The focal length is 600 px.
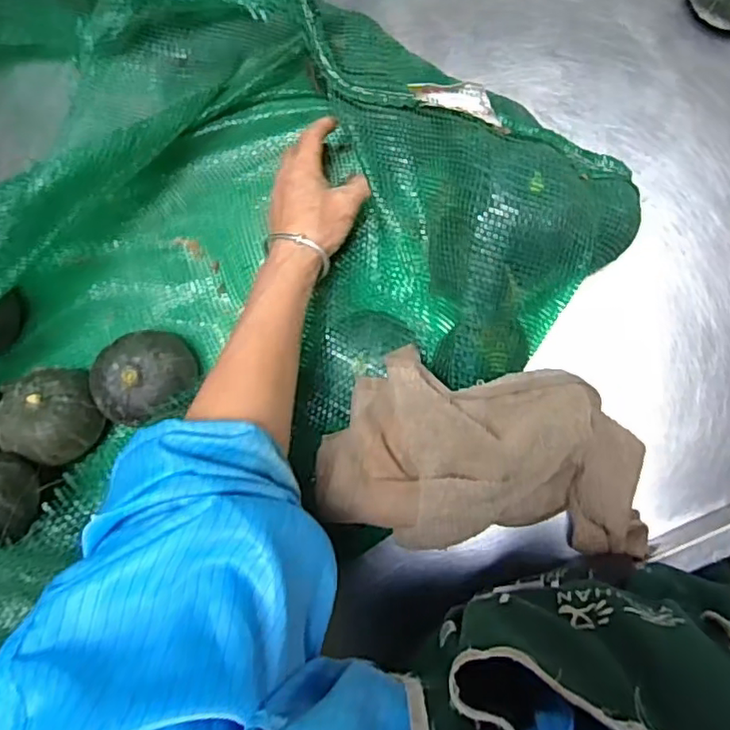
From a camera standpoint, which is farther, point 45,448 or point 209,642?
point 45,448

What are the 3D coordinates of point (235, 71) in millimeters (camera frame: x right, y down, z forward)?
(-123, -282, 554)

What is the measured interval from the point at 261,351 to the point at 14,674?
20.3 centimetres

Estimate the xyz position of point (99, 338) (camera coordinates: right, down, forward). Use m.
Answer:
(-0.252, -0.033, 0.622)

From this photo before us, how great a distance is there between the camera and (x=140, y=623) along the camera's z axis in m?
0.286

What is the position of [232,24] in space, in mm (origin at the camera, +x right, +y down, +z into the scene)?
(-124, -320, 536)

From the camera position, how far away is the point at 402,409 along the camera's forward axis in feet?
1.475

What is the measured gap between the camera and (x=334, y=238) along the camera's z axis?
475mm

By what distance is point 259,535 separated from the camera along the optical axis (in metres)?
0.314

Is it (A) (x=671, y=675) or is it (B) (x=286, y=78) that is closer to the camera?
(A) (x=671, y=675)

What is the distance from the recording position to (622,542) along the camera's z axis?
0.491m

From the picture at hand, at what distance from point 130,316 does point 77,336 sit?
53 mm

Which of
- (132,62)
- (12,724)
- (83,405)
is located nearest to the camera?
(12,724)

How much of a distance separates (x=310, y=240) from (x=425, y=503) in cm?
21.1

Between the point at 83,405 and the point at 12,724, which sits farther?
the point at 83,405

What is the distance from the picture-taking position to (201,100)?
551 mm

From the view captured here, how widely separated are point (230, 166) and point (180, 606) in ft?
1.408

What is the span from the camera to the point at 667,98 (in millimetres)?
513

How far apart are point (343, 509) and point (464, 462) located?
97 millimetres

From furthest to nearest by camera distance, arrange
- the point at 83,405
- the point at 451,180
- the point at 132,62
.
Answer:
the point at 83,405, the point at 132,62, the point at 451,180

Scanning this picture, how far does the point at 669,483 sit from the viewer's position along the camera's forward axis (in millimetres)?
524

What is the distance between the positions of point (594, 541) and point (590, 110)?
0.386 meters

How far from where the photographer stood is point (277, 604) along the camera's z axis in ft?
1.030
